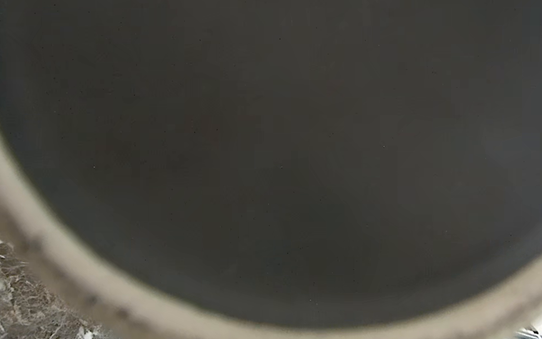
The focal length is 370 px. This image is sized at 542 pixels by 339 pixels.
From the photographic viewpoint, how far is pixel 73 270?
0.058 metres

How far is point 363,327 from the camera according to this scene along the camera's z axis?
0.170 ft

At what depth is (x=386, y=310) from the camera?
0.052 m

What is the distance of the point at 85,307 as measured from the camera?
0.057m
